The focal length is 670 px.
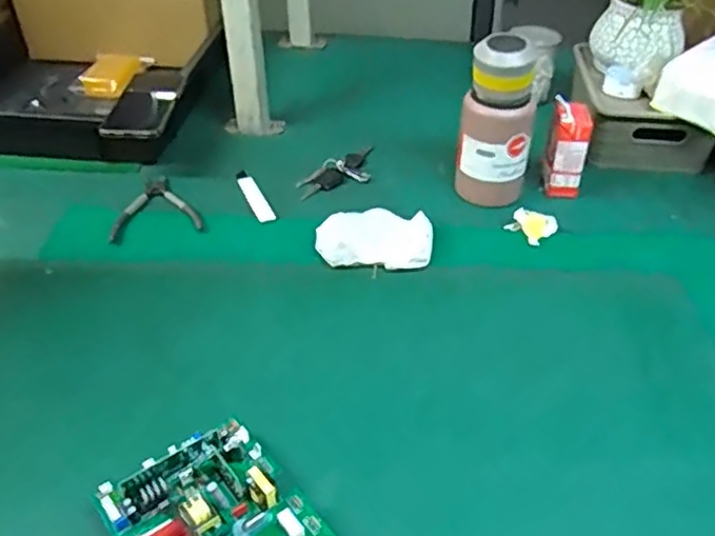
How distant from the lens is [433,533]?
0.514 metres

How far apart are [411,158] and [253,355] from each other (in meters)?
0.439

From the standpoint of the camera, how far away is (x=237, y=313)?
0.696 metres

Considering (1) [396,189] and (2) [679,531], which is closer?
(2) [679,531]

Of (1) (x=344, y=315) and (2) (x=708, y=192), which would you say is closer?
(1) (x=344, y=315)

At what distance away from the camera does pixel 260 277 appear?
747 mm

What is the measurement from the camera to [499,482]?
53.2 centimetres

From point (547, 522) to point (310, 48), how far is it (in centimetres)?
99.7

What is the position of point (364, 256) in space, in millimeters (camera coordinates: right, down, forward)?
(9, -13, 762)

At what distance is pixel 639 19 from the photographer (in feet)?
2.975

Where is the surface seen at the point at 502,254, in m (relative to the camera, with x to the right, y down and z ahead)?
(0.172, -0.016, 0.783)

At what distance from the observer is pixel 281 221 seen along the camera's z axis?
2.739 ft

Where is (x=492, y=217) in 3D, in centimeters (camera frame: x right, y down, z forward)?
(17.3, -6.4, 85.0)

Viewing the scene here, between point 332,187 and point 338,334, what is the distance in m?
0.289

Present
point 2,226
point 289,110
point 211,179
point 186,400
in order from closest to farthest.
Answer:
1. point 186,400
2. point 2,226
3. point 211,179
4. point 289,110

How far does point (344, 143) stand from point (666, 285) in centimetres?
49.4

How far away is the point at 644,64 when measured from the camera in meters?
0.896

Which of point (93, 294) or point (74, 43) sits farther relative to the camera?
point (74, 43)

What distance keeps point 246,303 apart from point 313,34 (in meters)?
0.756

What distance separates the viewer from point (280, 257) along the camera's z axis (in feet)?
2.545

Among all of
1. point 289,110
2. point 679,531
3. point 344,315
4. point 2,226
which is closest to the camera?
point 679,531

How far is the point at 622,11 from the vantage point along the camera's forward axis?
936 mm

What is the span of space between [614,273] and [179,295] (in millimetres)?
487
